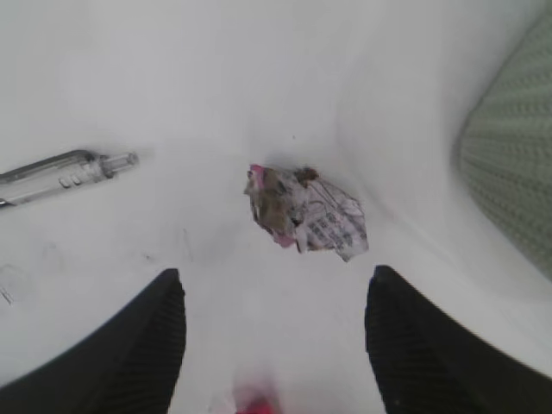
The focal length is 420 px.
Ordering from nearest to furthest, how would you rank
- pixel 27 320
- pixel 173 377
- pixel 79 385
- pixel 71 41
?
pixel 79 385
pixel 173 377
pixel 71 41
pixel 27 320

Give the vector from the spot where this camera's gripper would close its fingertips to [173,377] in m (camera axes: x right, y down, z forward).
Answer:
(-0.025, 0.022, -0.013)

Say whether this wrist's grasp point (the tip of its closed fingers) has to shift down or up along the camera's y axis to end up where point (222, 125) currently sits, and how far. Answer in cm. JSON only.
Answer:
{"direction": "up", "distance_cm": 5.5}

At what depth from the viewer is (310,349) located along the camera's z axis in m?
0.21

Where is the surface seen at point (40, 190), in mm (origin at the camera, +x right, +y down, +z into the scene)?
(-101, 0, 182)

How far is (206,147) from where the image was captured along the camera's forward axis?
190 millimetres

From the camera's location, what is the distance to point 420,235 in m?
0.20

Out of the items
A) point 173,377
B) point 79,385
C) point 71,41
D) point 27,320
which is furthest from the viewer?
point 27,320

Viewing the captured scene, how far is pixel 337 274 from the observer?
204mm

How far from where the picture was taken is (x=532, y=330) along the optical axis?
21.4 centimetres

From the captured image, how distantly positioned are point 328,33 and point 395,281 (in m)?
0.12

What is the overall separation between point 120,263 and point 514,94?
0.583 feet

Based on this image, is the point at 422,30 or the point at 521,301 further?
the point at 521,301

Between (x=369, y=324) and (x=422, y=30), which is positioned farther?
(x=422, y=30)

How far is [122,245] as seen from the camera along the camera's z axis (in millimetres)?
196

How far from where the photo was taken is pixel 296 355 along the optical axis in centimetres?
21.0

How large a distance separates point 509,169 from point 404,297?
0.234 ft

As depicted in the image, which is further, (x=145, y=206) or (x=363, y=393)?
(x=363, y=393)

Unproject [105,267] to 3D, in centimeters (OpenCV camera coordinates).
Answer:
(-8.0, 3.6, 19.8)

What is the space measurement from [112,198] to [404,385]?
148mm

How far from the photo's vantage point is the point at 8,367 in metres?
0.20

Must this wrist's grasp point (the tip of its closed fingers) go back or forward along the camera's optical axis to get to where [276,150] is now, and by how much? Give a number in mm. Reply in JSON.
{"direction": "forward", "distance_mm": 70}

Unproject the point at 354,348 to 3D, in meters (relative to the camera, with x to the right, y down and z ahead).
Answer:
(0.038, 0.078, 0.211)

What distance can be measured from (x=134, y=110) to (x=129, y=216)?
0.05 metres

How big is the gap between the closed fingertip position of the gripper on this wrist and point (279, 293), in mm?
86

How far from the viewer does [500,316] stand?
0.21 meters
